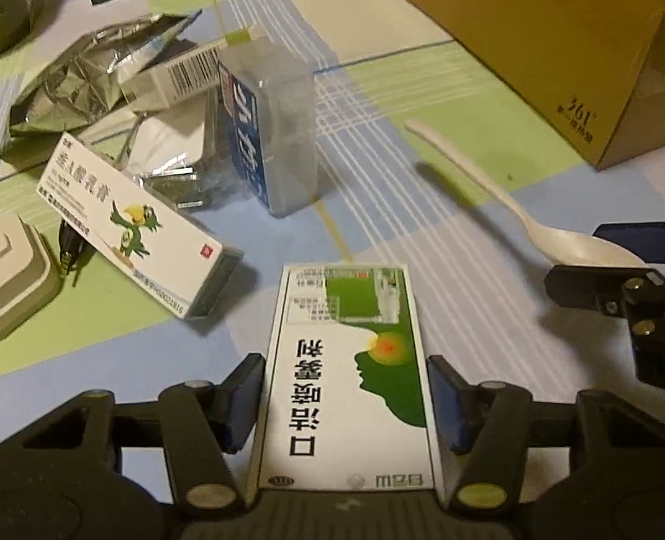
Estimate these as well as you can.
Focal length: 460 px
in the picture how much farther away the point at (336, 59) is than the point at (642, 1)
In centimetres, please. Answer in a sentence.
Compared with the point at (642, 1), the point at (336, 59) is farther from the lens by 17.9 cm.

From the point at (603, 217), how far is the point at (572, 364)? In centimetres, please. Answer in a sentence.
In the real scene, the point at (603, 217) and the point at (572, 364) are separated by 10.5 cm, point to point.

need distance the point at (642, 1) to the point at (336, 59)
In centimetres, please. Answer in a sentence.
The distance from the point at (642, 1) to the point at (336, 59) is 24.5 cm.

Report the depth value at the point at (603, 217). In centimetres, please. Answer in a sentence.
Measured from the camera, the point at (603, 217) is 24.9 cm away.

